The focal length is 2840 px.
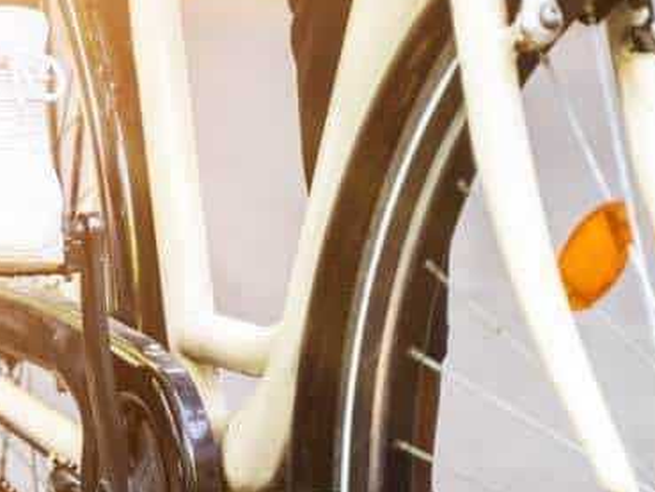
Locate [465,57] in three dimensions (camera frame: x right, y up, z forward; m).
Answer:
(0.10, 0.13, 2.02)

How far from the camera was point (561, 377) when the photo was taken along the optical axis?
1.99 metres

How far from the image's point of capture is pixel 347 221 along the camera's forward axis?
2207 millimetres

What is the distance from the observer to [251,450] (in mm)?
2471

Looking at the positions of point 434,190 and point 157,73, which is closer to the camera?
point 434,190

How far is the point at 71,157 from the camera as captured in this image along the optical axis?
9.66 ft

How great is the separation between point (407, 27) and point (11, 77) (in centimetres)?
72

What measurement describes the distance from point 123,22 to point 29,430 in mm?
419

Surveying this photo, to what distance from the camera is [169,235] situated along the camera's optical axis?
8.84 ft

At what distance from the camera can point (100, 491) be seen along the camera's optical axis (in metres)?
2.65

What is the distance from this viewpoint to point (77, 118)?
114 inches

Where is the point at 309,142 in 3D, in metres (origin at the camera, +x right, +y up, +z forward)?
(-0.02, 0.10, 2.67)

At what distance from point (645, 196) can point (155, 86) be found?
77 centimetres

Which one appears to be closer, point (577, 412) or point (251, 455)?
point (577, 412)

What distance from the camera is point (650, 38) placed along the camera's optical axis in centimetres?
204

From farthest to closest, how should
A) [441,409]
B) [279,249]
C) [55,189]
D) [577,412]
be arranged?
[279,249] → [55,189] → [441,409] → [577,412]

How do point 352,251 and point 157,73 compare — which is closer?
point 352,251

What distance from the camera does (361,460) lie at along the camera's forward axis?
7.28 feet

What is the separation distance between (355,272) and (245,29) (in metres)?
9.20

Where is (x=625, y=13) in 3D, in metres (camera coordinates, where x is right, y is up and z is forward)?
(0.22, 0.17, 2.05)

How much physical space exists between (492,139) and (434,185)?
13 centimetres

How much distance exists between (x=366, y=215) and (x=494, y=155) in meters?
0.21

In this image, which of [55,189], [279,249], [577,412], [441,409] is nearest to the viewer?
[577,412]
